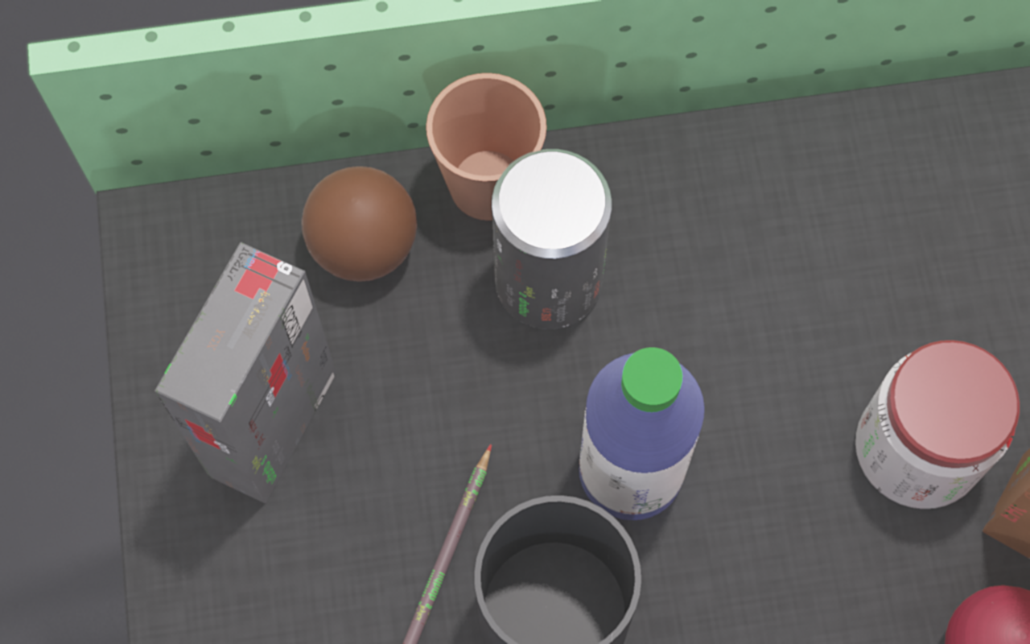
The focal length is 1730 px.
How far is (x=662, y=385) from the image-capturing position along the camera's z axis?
86.4 cm

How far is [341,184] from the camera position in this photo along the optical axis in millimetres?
1022

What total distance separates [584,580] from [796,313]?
0.697 feet

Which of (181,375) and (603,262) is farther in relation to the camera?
(603,262)

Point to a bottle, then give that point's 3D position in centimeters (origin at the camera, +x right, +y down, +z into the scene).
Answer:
[639,433], at (6.4, 5.7, 89.0)

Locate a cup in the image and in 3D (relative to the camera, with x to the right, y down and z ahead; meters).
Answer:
[483,135], at (-0.020, -0.116, 1.082)

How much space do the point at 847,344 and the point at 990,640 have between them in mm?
207

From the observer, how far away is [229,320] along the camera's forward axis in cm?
88.6

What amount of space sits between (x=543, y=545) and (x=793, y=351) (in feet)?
0.641

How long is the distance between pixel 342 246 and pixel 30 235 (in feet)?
3.804

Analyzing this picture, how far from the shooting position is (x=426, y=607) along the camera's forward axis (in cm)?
99.4

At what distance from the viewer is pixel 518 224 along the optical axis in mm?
952

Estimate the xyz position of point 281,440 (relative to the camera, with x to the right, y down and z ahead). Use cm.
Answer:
(-13.4, 6.8, 99.5)

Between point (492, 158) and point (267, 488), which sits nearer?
point (267, 488)

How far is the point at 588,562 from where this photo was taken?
3.301ft

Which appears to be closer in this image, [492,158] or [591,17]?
[591,17]

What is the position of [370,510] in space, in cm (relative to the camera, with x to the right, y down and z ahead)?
(-8.5, 11.1, 102.1)

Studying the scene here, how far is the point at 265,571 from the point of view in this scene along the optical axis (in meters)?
1.009

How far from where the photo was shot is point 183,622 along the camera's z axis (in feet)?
3.276
